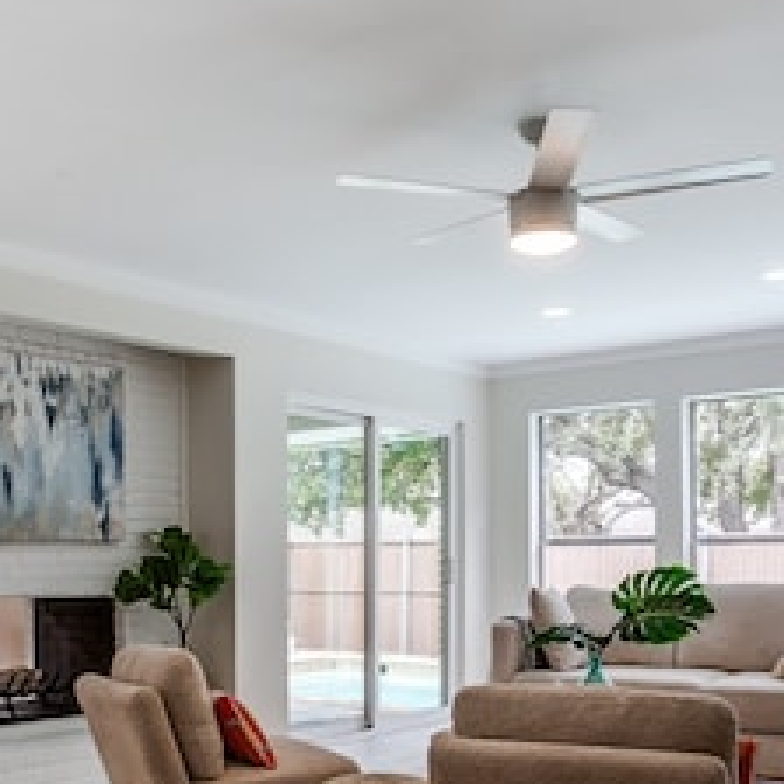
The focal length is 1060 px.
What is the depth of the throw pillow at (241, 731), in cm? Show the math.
Edge pixels: (214, 692), (275, 767)
Actual size ≈ 33.2 cm
Size in the image = √((275 - 214)² + (767 - 692)²) = 97 px
Depth = focal length × actual size / size in the image = 1060 × 33.2 / 97 = 362.8 cm
